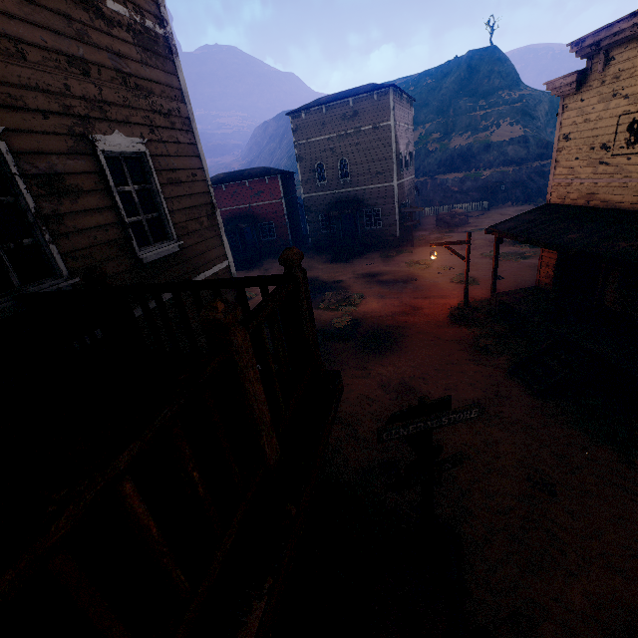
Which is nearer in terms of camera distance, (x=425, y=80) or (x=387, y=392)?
(x=387, y=392)

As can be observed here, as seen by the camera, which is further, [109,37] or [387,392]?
[387,392]

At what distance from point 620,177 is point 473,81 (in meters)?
58.1

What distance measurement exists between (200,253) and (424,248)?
70.9ft

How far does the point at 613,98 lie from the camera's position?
29.4ft

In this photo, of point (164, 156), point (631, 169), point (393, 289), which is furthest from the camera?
point (393, 289)

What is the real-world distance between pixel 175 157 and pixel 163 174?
21.1 inches

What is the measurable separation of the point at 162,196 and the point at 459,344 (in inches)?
421

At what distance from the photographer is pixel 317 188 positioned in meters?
26.7

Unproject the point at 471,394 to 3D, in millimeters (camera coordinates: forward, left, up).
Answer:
(9367, -4464, -2210)

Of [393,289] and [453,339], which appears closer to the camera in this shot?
[453,339]

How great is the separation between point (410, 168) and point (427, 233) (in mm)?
5870

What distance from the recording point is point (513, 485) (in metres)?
6.66

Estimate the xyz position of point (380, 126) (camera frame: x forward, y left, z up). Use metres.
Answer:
(22.84, -4.39, 13.81)

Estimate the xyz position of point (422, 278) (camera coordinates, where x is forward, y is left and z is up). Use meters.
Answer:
(19.00, -6.15, 2.40)

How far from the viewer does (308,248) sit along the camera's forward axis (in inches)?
1195

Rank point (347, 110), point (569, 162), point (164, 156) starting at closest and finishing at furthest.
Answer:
1. point (164, 156)
2. point (569, 162)
3. point (347, 110)

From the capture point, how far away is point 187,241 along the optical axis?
229 inches

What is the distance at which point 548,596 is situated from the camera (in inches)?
196

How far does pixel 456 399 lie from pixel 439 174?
41295mm

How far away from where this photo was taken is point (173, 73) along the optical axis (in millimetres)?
5582

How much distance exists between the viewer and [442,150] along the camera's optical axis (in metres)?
43.5

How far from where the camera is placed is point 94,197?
4.13 m
